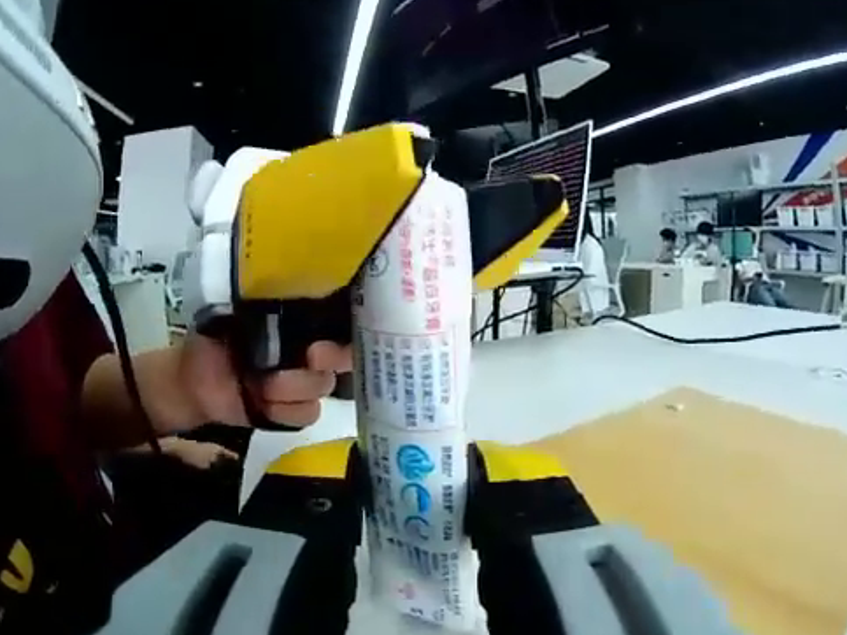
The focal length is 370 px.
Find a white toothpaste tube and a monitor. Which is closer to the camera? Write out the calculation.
White toothpaste tube: pixel (414, 286), depth ≈ 7.9 cm
Monitor: pixel (562, 155), depth ≈ 60.1 cm
Depths: 7.9 < 60.1
Closer to the camera: white toothpaste tube
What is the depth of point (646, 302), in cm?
316.8
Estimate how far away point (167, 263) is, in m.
3.33
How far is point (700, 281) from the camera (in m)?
2.68
